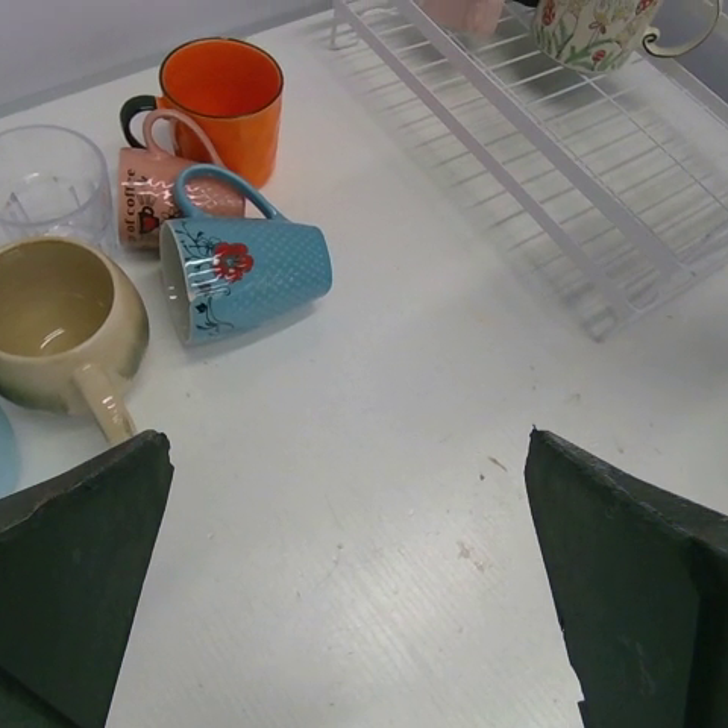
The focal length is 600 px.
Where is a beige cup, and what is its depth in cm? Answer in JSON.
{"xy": [53, 325], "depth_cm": 39.1}
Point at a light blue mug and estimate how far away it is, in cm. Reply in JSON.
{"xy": [235, 273], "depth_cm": 37.1}
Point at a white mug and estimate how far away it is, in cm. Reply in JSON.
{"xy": [593, 37], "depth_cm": 52.8}
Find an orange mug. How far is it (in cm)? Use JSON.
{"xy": [222, 82], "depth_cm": 46.8}
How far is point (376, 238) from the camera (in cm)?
49.2
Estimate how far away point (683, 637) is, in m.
0.08
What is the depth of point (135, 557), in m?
0.12
